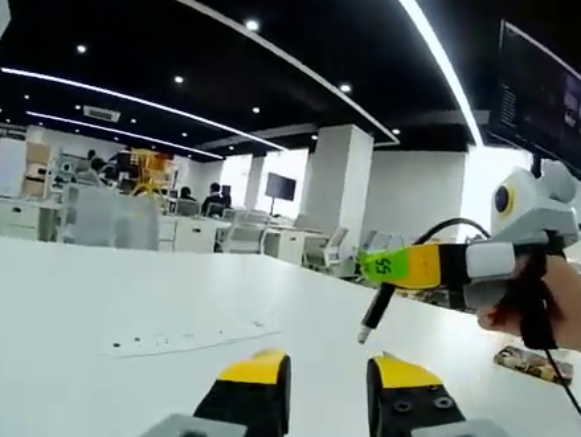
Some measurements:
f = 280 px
I'd like to know how much farther pixel x=266, y=326 is than pixel x=545, y=170 from where the camera is. (Unit: m) Answer in a sentence.
Answer: I'd say 0.28m.
What's the camera depth reading for the flat white strip seen at x=193, y=338? (Unit: m) Tell me briefly.
Answer: Looks like 0.34m.
Pixel x=516, y=80 or pixel x=164, y=65, which one's closer? Answer in a sentence.
Answer: Pixel x=516, y=80 is in front.
How far into the scene is pixel x=330, y=152, counting from the camera? (Unit: m) Answer in a sentence.
Answer: Pixel x=330, y=152 sits about 4.41m away.
hey which is further back, pixel x=507, y=155 or pixel x=226, y=235
Answer in a sentence.
Answer: Pixel x=507, y=155 is the more distant one.
Could you work out the distance between pixel x=226, y=235 and the flat white strip seen at x=193, y=338? (Unit: m) Tell me briefly.
Answer: 2.24m or so.
